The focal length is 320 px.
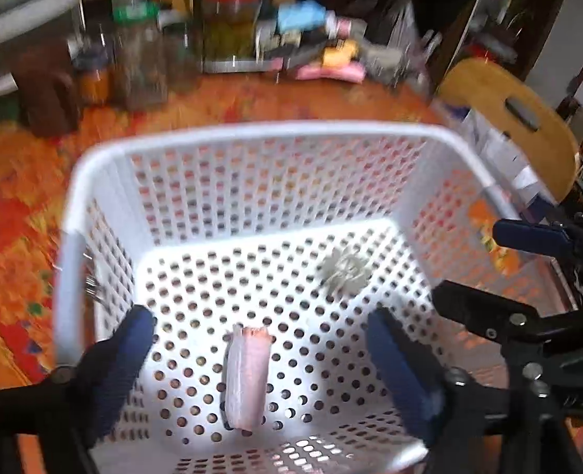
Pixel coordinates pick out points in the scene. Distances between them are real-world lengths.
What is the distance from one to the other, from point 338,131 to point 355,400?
0.211 metres

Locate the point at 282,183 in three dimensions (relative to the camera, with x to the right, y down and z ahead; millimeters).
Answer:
(-7, -44, 259)

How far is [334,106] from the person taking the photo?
1.548ft

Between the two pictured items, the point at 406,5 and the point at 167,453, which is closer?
the point at 167,453

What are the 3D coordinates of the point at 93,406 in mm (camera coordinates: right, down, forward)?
(-50, 45, 63)

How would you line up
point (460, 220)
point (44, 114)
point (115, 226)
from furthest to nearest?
point (44, 114)
point (460, 220)
point (115, 226)

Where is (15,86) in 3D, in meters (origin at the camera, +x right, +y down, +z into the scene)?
(-0.403, -0.222, 0.299)

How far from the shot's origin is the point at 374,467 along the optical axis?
0.111 metres

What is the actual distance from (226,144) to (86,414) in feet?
0.613

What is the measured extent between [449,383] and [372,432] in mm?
131

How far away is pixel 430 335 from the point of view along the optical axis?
27.4 centimetres

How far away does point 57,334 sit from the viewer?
0.369 ft

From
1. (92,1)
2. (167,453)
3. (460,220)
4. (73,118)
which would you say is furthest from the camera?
(92,1)

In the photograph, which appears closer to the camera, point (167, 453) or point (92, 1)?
point (167, 453)

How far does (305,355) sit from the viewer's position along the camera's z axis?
24.7 cm

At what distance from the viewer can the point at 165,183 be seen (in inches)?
8.64

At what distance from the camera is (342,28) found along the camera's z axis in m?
0.573

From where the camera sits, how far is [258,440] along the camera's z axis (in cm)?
20.2

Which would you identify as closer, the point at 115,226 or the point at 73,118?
the point at 115,226

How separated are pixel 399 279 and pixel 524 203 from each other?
43.0cm

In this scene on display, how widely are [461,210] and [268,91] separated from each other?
1.130 ft

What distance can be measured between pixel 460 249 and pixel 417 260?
5.7cm

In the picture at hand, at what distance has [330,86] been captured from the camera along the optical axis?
1.666 ft
